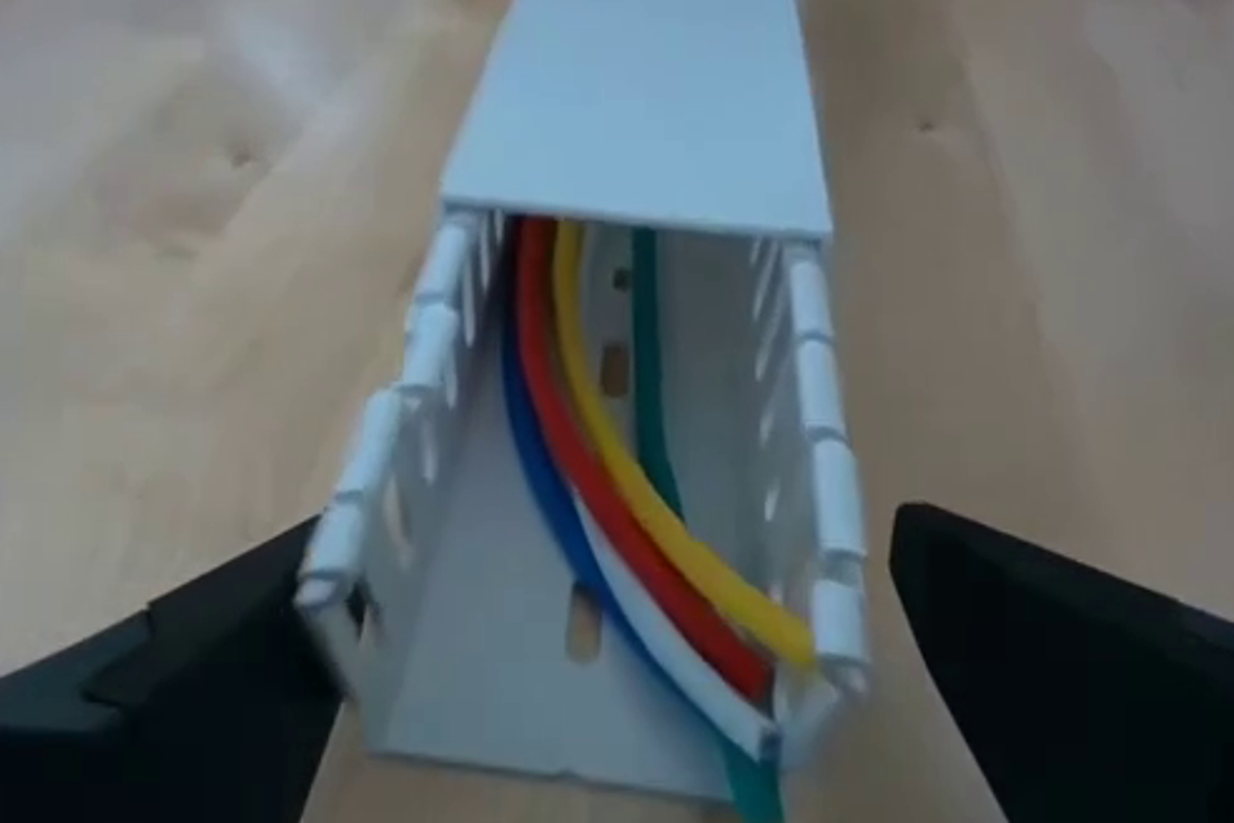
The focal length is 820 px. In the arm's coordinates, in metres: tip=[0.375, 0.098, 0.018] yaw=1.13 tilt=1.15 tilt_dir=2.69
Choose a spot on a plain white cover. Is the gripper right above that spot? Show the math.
Plain white cover: pixel (640, 124)
Going straight down, the gripper lands at: (645, 541)
Error right in the picture: about -0.001 m
Error up in the picture: about 0.051 m
Picture right, in the arm's axes = (cos(yaw), sin(yaw)) = (cos(1.13), sin(1.13)) = (0.427, 0.904)
Picture up, in the arm's axes = (-sin(yaw), cos(yaw)) = (-0.904, 0.427)
Move = error right * picture right + error up * picture up = -0.001 * (0.427, 0.904) + 0.051 * (-0.904, 0.427) = (-0.047, 0.021) m
Goal = tip + move = (0.375, 0.098) + (-0.047, 0.021) = (0.328, 0.119) m
Distance to move = sqrt((-0.047)^2 + 0.021^2) = 0.051 m
Lined up (within 0.02 m)? 0.051 >= 0.02, so no
